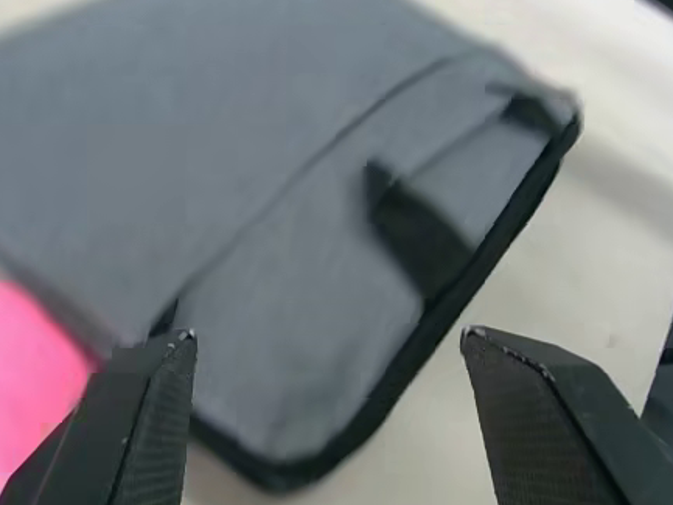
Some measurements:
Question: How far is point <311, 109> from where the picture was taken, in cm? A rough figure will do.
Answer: Roughly 34 cm from the viewpoint.

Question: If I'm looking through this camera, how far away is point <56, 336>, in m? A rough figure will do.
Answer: Its depth is about 0.24 m.

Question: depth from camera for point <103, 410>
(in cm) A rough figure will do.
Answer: That's 7 cm.

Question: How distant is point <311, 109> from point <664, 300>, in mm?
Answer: It's about 269 mm.

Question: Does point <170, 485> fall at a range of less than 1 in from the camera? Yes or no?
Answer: No

